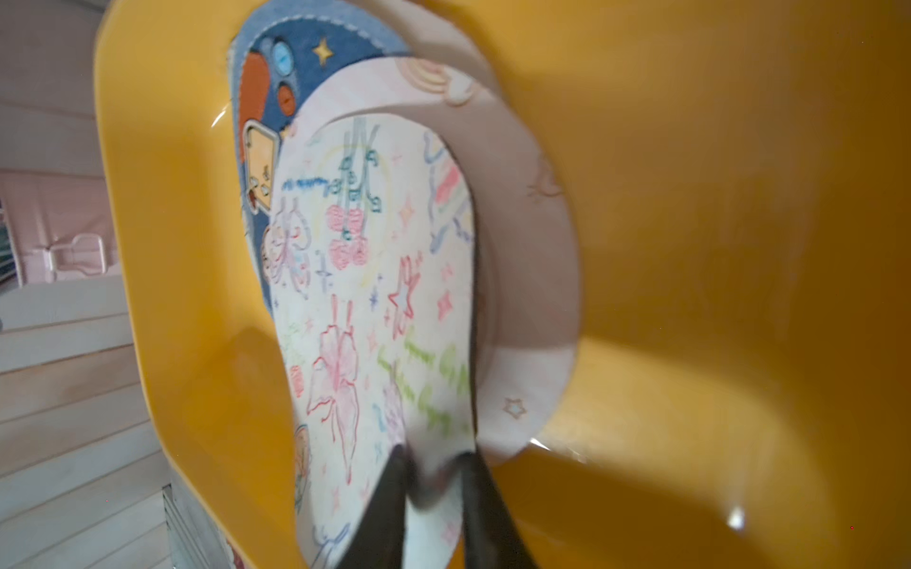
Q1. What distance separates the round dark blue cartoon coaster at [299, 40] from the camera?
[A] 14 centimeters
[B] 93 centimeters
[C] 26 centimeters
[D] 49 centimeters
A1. A

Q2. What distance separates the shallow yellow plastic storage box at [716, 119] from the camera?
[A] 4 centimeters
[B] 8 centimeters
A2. B

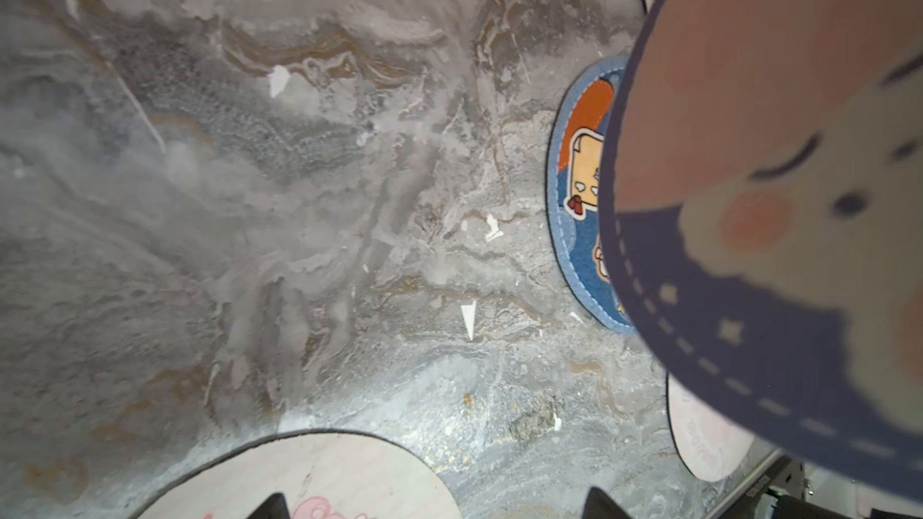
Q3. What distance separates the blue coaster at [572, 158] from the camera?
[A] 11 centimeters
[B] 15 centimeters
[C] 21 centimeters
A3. C

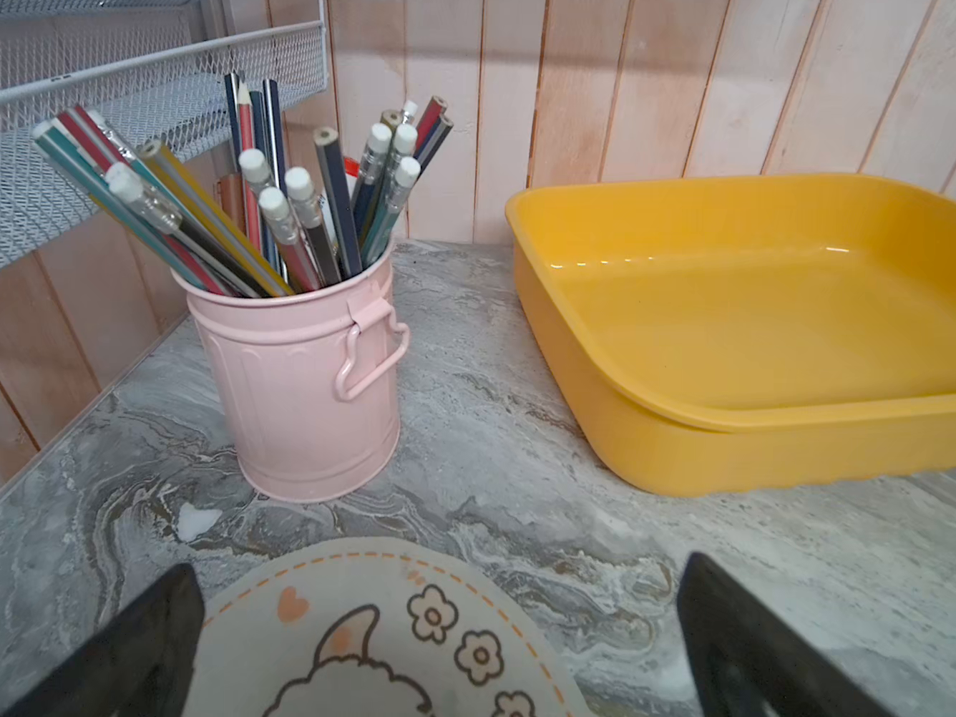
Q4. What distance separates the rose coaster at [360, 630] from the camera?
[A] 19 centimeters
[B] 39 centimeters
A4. A

